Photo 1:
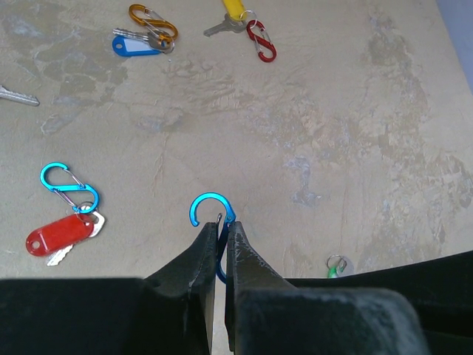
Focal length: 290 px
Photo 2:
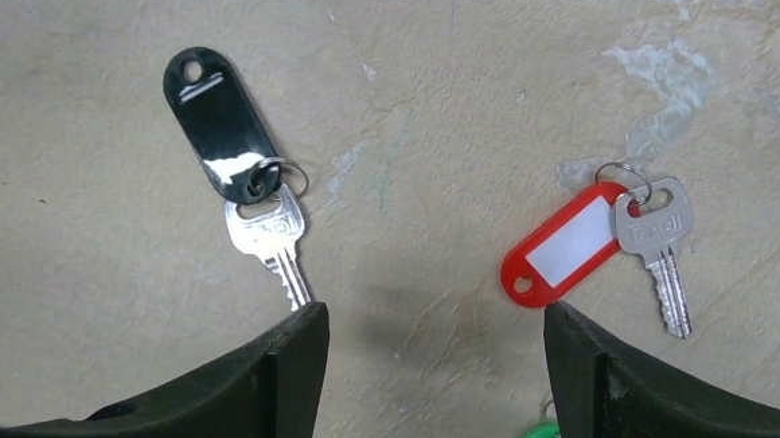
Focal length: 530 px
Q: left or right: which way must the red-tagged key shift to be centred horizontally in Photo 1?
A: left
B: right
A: B
